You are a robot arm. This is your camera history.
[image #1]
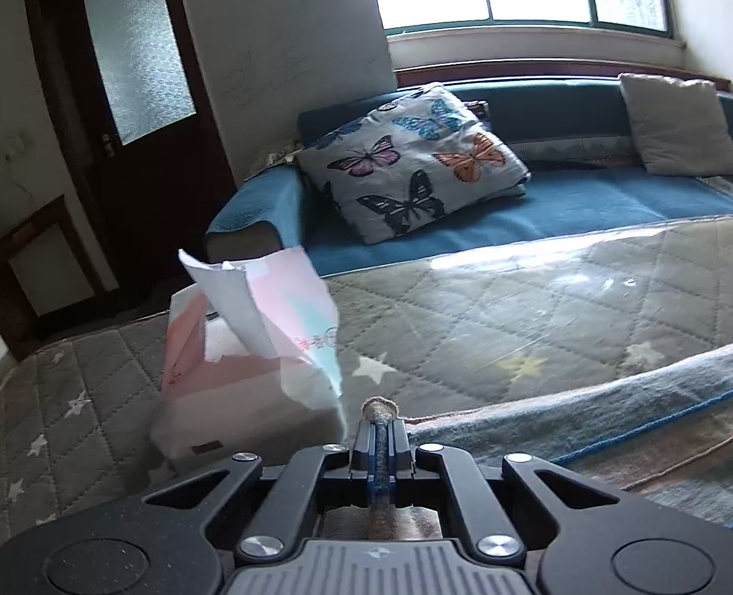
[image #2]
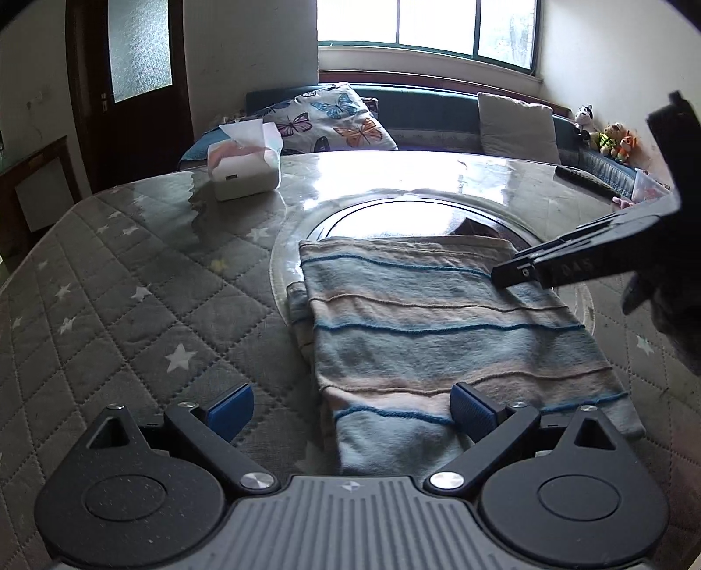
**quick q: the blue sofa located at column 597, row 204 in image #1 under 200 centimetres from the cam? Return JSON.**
{"estimate": true}

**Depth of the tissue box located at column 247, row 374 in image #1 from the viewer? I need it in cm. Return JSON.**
{"estimate_cm": 16}

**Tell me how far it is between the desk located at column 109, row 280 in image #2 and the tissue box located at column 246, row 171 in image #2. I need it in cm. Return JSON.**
{"estimate_cm": 21}

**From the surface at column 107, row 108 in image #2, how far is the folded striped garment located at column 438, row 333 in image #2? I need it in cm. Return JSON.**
{"estimate_cm": 254}

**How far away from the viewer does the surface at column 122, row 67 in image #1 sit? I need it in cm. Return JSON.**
{"estimate_cm": 161}

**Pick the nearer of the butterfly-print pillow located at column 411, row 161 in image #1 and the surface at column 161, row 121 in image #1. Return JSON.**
{"estimate": "butterfly-print pillow located at column 411, row 161 in image #1"}

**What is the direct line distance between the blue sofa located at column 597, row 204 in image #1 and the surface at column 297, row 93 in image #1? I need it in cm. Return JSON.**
{"estimate_cm": 121}

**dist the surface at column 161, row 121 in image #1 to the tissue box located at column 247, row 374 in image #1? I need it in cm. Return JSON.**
{"estimate_cm": 214}

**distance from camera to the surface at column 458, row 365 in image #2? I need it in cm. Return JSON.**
{"estimate_cm": 17}

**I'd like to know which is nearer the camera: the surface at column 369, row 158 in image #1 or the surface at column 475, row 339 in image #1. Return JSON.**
{"estimate": "surface at column 475, row 339 in image #1"}

